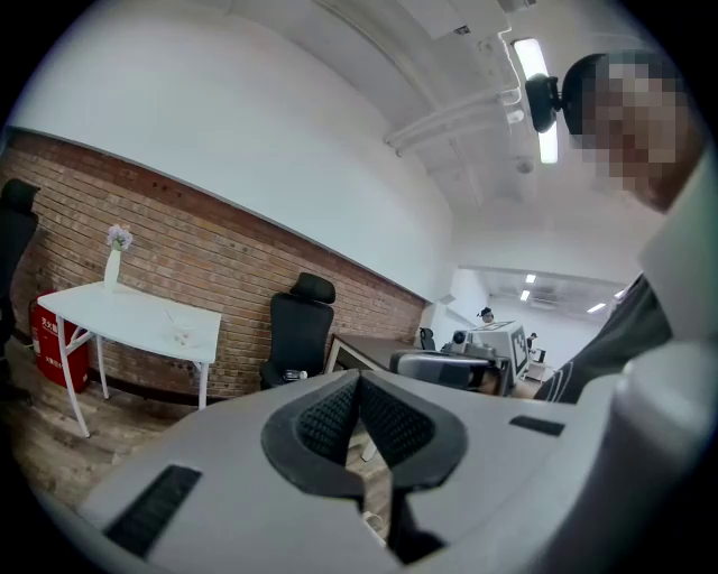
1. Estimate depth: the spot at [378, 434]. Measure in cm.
8.0cm or so.
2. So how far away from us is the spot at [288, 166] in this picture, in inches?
The depth is 37.8in.
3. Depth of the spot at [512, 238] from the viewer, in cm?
Estimated at 192.2cm.
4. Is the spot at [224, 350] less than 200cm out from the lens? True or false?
True.
